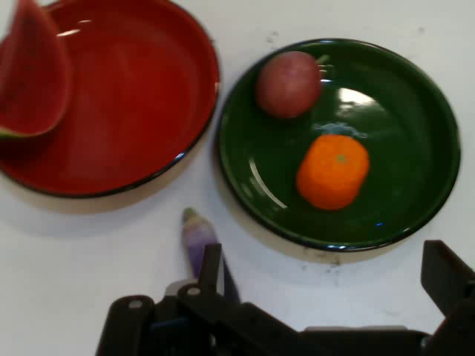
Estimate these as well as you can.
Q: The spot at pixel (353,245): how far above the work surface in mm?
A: 28 millimetres
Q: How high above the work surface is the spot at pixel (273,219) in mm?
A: 26 millimetres
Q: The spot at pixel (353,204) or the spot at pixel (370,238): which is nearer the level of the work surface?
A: The spot at pixel (353,204)
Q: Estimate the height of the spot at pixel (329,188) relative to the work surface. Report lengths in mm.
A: 40 millimetres
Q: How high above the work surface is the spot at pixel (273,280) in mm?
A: 0 millimetres
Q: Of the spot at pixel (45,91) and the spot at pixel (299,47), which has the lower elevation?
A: The spot at pixel (299,47)
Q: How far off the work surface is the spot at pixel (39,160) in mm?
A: 16 millimetres
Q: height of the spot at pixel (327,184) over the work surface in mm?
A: 43 millimetres
